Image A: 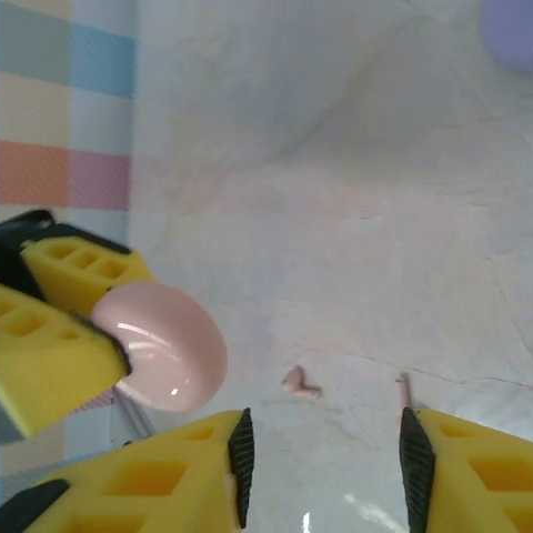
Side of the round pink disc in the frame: left.
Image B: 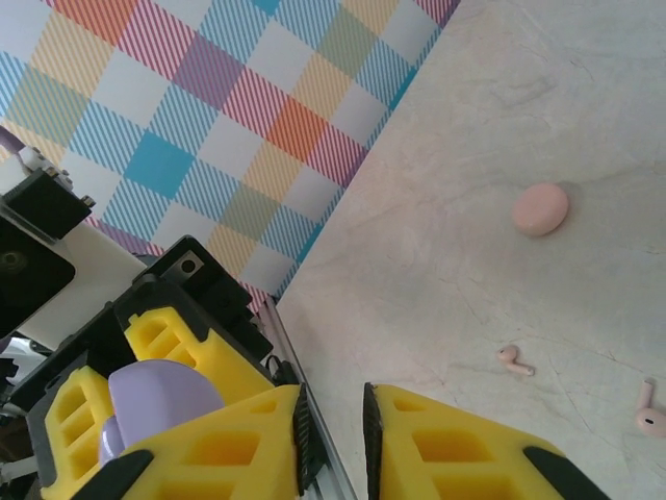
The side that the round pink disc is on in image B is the right.
